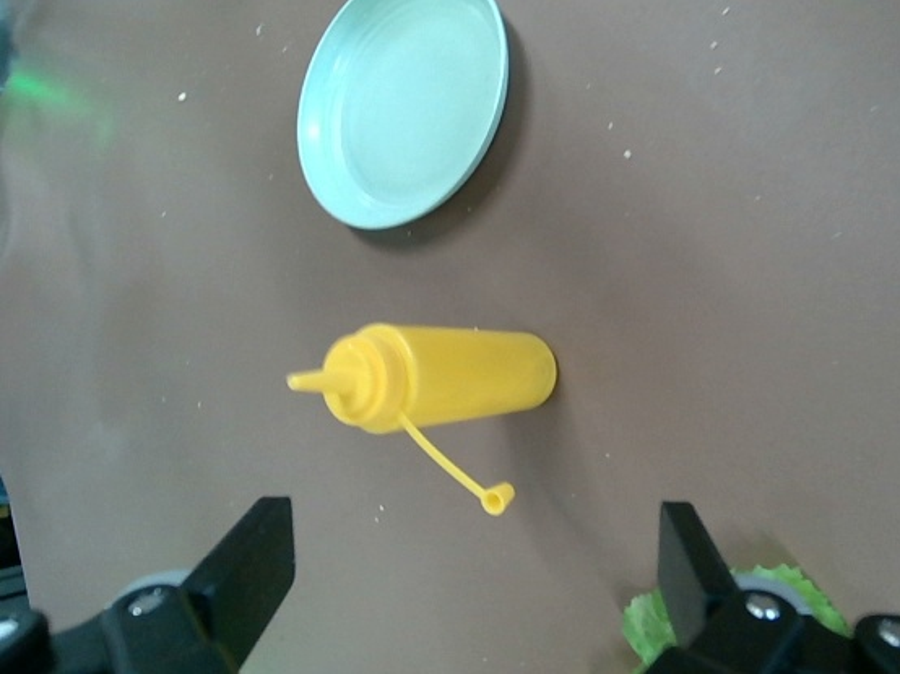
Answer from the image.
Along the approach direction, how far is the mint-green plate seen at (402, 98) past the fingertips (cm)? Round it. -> That'd be 33 cm.
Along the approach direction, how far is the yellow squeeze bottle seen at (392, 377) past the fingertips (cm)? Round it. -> That'd be 10 cm.
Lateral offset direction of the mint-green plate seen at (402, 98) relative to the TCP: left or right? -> Confirmed: left.
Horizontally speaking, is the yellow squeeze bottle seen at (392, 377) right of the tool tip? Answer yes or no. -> No
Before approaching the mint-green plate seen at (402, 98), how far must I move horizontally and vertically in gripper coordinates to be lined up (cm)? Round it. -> It's 8 cm to the left and 17 cm up in the gripper's frame.
